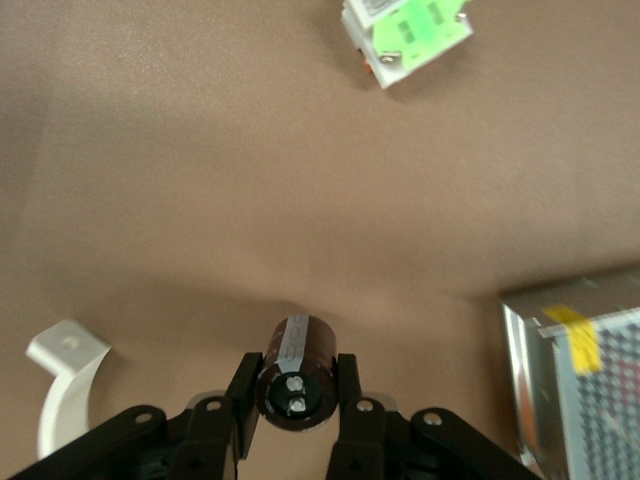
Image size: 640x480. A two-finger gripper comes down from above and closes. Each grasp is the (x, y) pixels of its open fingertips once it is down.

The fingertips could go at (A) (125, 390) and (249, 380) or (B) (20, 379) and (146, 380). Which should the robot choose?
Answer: B

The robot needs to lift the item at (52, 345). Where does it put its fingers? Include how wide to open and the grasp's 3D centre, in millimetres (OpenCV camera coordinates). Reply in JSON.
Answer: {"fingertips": [[43, 377], [124, 381]], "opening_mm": 40, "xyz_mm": [-119, 67, 191]}

